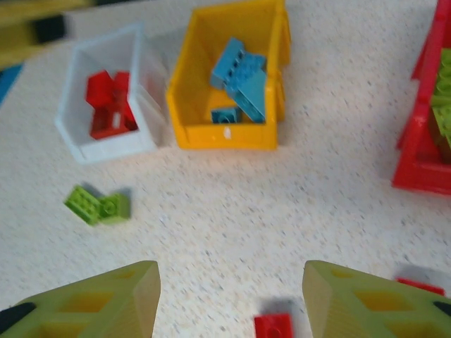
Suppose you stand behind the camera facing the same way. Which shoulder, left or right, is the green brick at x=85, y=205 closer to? left
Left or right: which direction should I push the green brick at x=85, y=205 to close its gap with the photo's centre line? right
